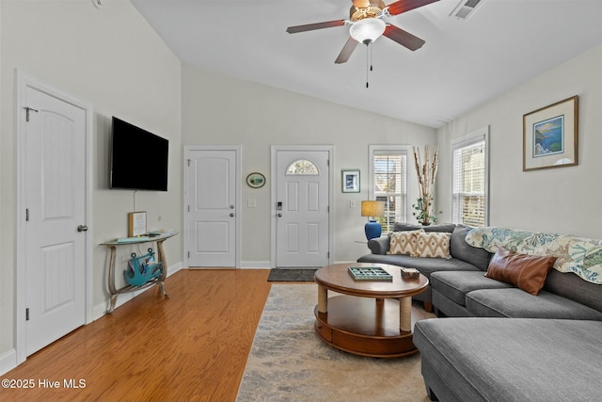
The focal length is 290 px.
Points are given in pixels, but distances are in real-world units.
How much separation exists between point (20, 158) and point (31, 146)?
0.50ft

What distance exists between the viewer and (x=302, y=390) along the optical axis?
1747mm

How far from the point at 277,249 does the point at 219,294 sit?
1488 mm

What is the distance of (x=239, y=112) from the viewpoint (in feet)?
16.0

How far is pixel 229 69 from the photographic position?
458 centimetres

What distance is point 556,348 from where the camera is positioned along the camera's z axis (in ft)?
4.41

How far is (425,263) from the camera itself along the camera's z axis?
3.23 m

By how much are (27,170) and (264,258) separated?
10.8 feet

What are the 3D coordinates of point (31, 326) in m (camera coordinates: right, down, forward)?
(-2.01, 0.93, 2.16)

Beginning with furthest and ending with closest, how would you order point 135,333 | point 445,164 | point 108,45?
point 445,164
point 108,45
point 135,333

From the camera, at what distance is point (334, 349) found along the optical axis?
2195mm

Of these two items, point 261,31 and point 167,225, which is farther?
point 167,225

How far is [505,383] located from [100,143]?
141 inches

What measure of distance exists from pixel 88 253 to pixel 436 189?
4.87 meters

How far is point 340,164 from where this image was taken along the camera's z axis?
16.1 feet

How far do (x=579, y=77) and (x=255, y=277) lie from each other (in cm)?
417

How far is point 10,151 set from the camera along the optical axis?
6.57 ft

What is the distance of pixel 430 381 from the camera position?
1.60 meters

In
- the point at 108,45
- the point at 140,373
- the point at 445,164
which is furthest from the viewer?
the point at 445,164

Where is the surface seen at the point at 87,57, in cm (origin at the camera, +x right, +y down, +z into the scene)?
(-202, -135, 274)

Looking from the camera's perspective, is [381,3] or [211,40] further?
[211,40]

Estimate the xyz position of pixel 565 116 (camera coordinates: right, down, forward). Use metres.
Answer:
(2.31, -0.74, 2.52)

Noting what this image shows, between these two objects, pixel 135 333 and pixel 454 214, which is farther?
pixel 454 214
